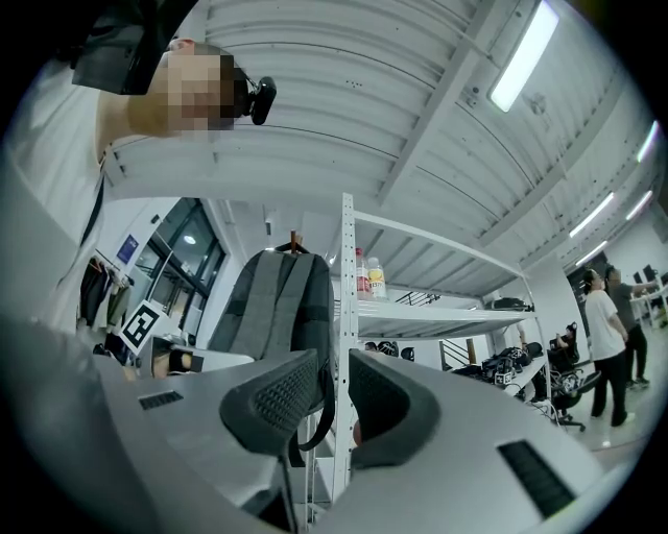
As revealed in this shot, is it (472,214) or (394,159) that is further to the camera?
(472,214)

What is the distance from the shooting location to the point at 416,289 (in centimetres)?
124.0

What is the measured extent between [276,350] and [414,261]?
2.967 feet

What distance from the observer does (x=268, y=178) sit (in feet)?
4.31

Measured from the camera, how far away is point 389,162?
4.215 ft

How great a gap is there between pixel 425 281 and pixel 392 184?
0.92m

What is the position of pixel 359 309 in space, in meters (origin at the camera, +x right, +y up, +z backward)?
(0.069, -0.118, -0.435)

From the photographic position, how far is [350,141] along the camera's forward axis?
1.15 metres

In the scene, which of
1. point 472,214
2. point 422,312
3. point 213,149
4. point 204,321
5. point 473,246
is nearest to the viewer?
point 422,312

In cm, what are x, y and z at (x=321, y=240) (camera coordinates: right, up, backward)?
(-27.3, 57.4, -325.6)

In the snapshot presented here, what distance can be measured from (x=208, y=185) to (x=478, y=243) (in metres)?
3.60

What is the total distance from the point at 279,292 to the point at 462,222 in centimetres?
240.5

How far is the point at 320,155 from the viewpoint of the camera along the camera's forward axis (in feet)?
4.15

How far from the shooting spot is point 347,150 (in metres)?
1.22

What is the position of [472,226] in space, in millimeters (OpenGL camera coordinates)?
(1938, 580, -1778)

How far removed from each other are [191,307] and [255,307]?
5.33 meters

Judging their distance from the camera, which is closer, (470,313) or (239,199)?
(470,313)

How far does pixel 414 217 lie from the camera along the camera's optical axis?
1781 mm

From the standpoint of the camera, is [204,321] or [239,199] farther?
[204,321]

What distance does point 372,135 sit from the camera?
1.09 m

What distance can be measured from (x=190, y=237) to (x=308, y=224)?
134.50 inches

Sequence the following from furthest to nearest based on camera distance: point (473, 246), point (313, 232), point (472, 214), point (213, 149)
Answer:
1. point (313, 232)
2. point (473, 246)
3. point (472, 214)
4. point (213, 149)

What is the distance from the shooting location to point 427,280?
3.688 ft
